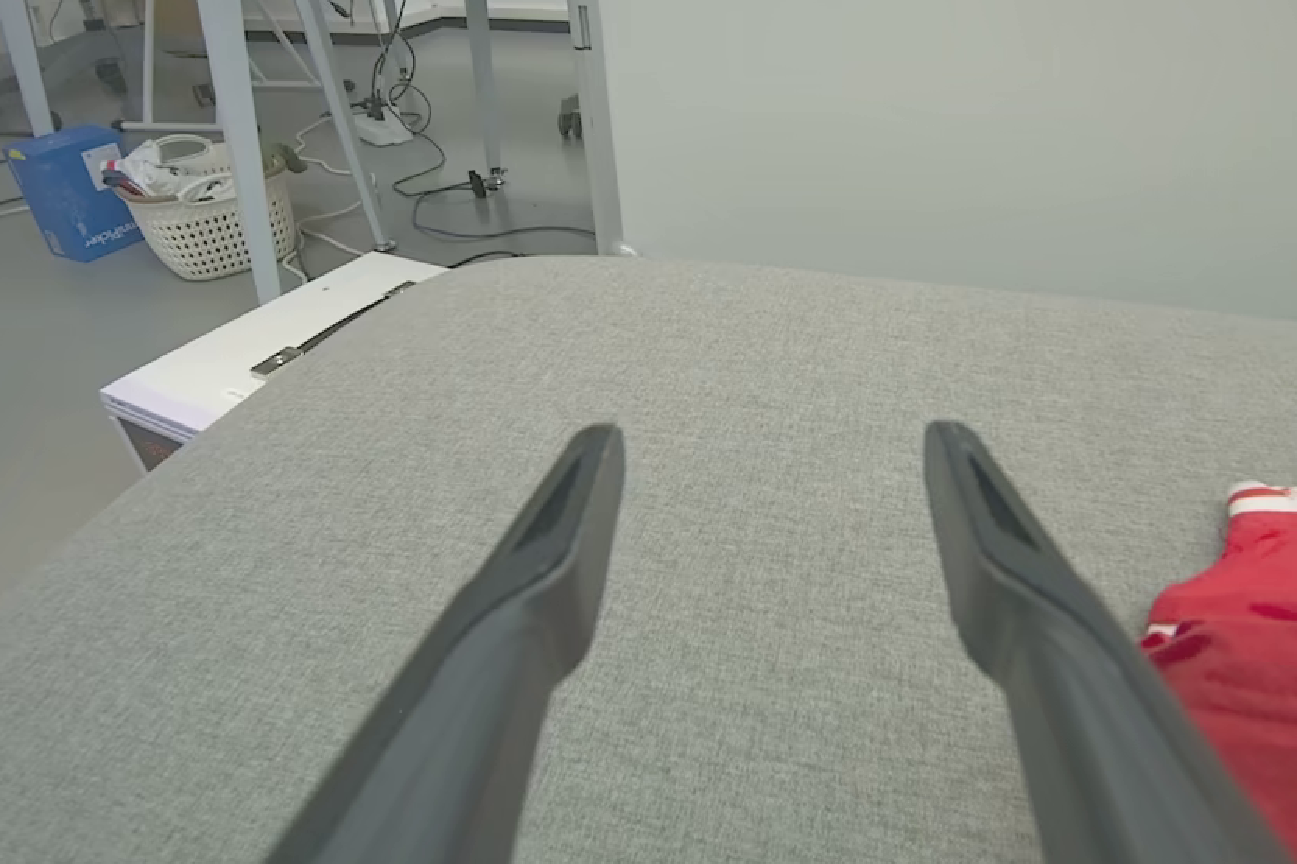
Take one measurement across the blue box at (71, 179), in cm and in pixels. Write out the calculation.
Real size ~ 21.1 cm
Opposite edges: (58, 132), (93, 259)
Size in pixels = sqrt((93 - 58)**2 + (259 - 132)**2) = 132 px
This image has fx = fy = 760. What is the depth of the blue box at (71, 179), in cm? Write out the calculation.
Distance from the camera = focal length * real size / size in pixels = 760 * 21.1 / 132 = 121.5 cm
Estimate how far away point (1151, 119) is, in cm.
54.0
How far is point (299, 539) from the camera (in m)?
0.262
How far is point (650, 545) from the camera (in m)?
0.249
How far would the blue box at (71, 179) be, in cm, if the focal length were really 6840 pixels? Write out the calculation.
Distance from the camera = focal length * real size / size in pixels = 6840 * 21.1 / 132 = 1093.4 cm
